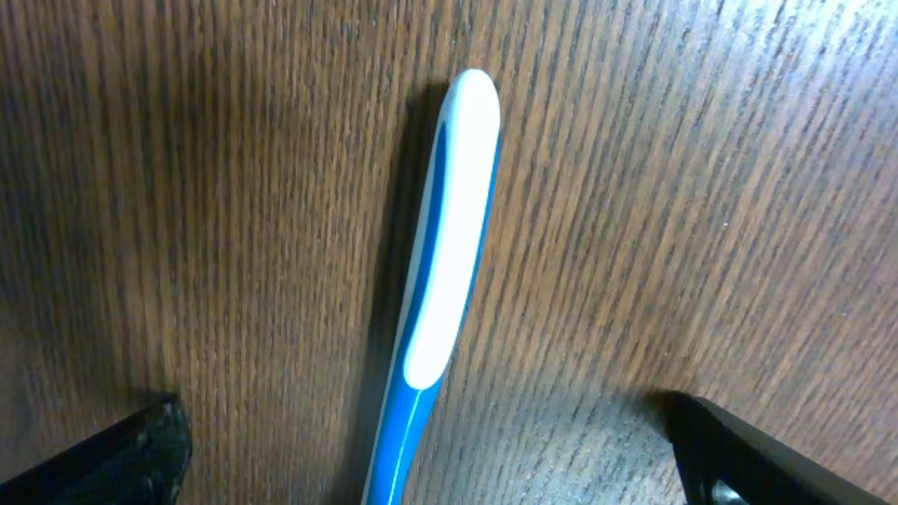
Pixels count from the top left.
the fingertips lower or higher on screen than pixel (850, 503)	higher
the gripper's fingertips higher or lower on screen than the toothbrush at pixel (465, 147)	lower
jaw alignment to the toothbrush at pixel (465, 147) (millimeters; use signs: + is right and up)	+6, +56
